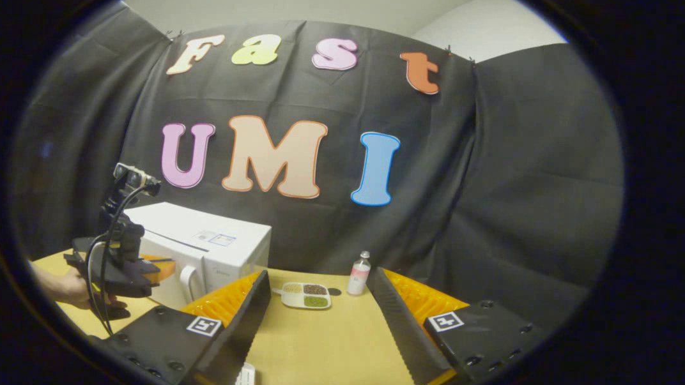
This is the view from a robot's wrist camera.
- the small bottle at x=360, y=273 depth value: 24.9 inches
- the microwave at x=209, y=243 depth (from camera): 14.0 inches
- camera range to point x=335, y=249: 30.7 inches
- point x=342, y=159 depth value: 29.1 inches
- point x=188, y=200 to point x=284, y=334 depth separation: 10.6 inches
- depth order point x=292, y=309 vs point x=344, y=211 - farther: point x=344, y=211
